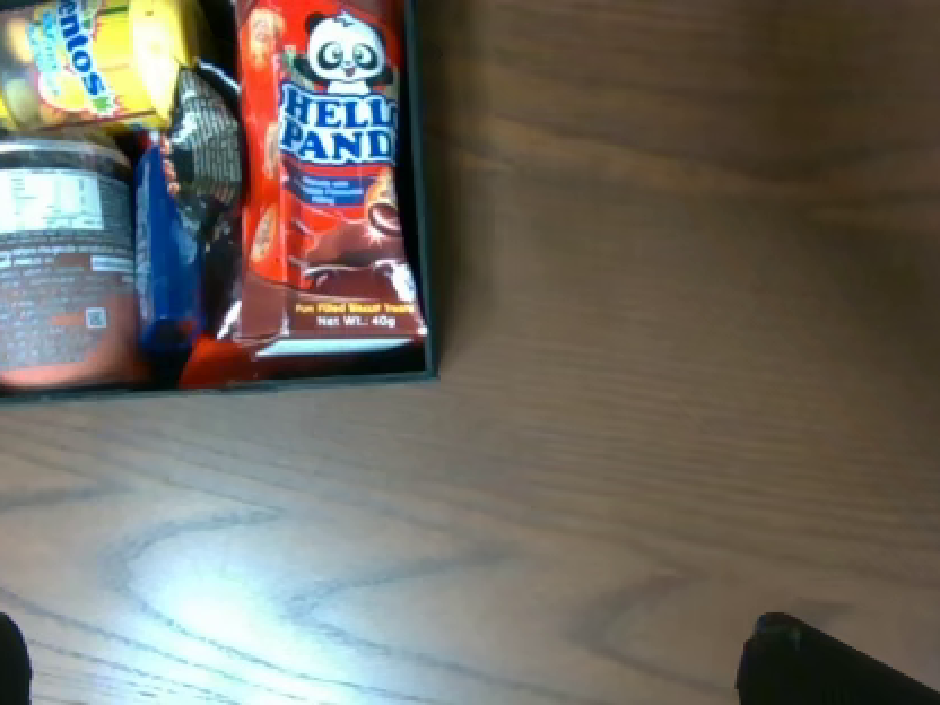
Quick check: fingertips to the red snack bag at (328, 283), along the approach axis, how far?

18.0 centimeters from the fingertips.

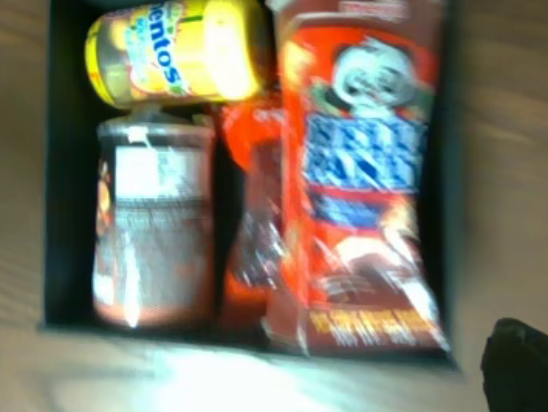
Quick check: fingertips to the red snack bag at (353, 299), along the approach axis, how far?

8.6 centimeters from the fingertips.

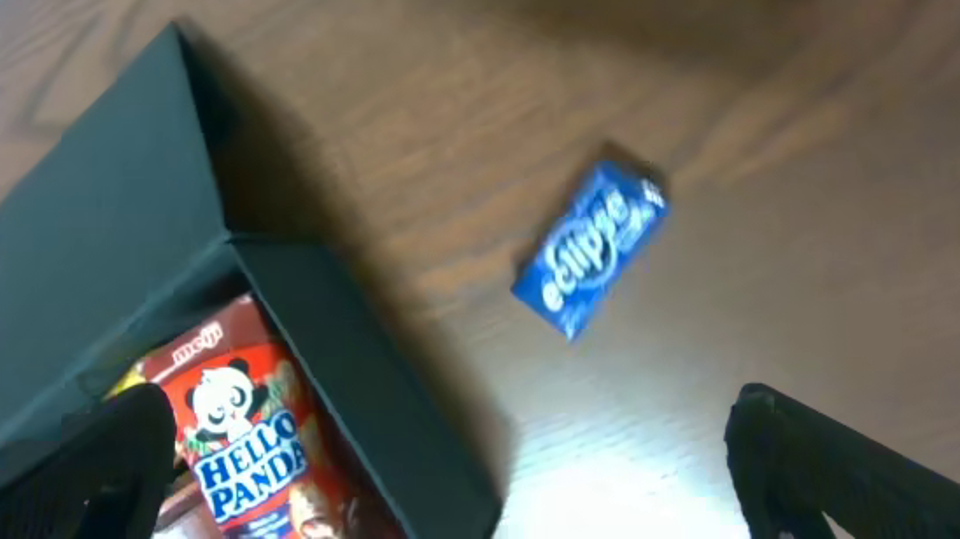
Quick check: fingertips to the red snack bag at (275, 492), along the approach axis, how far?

8.8 centimeters from the fingertips.

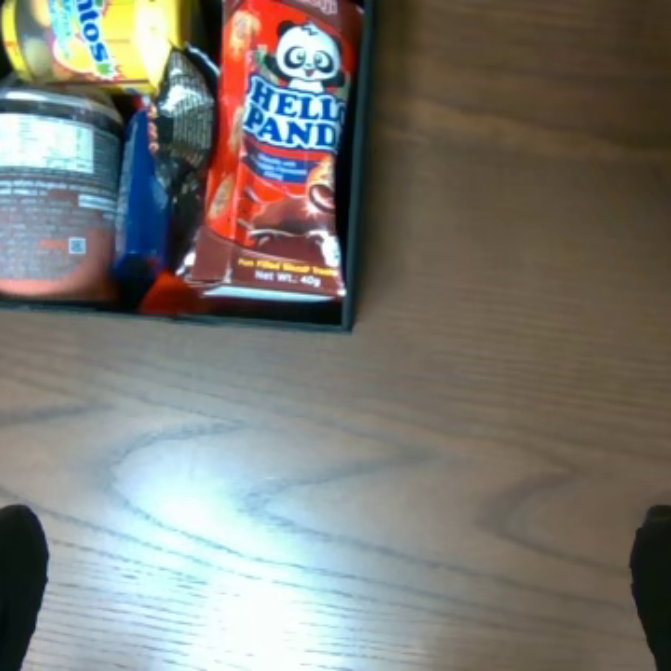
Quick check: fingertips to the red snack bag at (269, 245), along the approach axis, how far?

18.6 centimeters from the fingertips.

